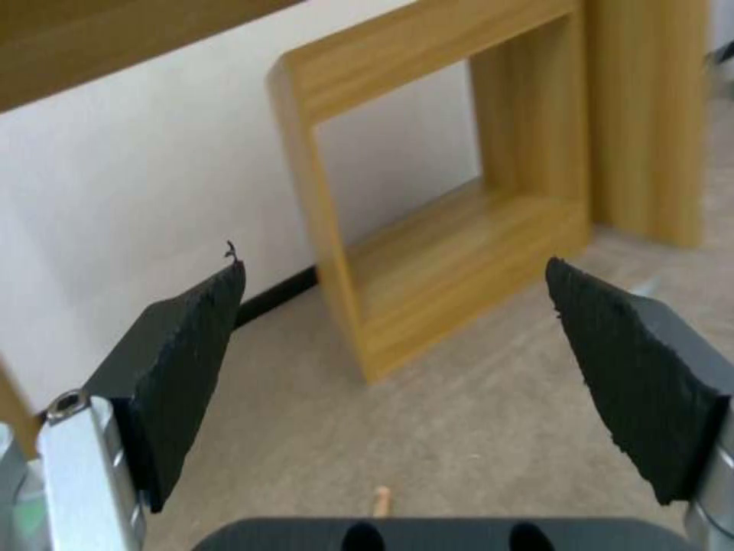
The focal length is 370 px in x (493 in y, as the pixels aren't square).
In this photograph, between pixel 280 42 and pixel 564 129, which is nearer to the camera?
pixel 564 129

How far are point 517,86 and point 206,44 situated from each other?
2.724 ft

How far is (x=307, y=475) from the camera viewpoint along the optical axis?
643 mm

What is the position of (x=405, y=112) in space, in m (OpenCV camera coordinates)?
(0.119, -0.410, 1.263)

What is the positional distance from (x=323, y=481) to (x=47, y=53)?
0.72m

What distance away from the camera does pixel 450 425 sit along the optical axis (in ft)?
2.07

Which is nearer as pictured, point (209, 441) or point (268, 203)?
point (209, 441)

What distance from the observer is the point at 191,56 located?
3.263ft

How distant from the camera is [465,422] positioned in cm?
62.4

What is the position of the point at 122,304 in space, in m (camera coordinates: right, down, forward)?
(-0.707, 0.066, 1.047)

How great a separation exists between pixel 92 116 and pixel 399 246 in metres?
0.83

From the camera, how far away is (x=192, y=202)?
106.7cm

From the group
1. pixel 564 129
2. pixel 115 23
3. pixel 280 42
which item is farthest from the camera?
pixel 280 42

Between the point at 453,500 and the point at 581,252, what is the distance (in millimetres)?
605

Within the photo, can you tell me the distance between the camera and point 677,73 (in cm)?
69.7

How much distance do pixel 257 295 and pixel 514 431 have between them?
85.6 cm

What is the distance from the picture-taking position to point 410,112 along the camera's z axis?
1.27 m

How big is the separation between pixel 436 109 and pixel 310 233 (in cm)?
63.9

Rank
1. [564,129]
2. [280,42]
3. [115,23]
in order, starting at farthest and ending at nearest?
[280,42], [564,129], [115,23]

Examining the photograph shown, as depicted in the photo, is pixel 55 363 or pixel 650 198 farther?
pixel 55 363

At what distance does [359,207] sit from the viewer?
126.7 cm

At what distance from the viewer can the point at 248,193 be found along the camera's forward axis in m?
1.12

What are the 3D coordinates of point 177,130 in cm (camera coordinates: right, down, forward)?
(-53.5, -29.6, 101.8)
